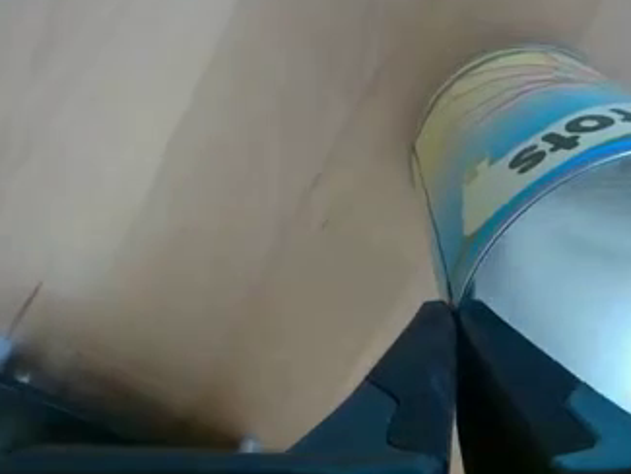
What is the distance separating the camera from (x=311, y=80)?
0.197 m

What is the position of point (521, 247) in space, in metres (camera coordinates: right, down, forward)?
(0.042, 0.002, 0.125)

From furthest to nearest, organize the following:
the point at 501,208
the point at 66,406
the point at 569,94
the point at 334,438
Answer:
the point at 66,406 > the point at 569,94 > the point at 501,208 > the point at 334,438

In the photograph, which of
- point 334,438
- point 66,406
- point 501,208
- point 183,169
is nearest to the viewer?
point 334,438

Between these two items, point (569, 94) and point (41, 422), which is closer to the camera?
point (569, 94)

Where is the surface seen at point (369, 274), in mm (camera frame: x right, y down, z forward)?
(20, 14, 228)

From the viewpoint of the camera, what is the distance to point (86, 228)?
22.9 centimetres

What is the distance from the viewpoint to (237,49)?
0.641 ft

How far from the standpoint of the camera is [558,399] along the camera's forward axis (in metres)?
0.067

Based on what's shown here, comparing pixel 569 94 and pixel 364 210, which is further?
pixel 364 210

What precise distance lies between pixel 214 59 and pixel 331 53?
3.6 cm

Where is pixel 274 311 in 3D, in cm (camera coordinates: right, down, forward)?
(-1.4, 2.8, 23.8)

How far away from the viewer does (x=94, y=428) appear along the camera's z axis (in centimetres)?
23.9

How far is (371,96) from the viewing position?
198 millimetres

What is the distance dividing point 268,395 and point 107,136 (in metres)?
0.116

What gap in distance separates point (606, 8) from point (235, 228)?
14.0 centimetres

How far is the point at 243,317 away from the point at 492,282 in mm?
132

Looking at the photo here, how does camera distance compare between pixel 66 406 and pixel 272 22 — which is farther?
pixel 66 406

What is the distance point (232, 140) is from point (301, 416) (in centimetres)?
11.9

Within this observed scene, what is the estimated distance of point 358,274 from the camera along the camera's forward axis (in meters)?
0.228

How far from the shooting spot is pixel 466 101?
0.547 ft

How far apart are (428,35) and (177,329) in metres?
0.141

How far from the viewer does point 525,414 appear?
6.5cm
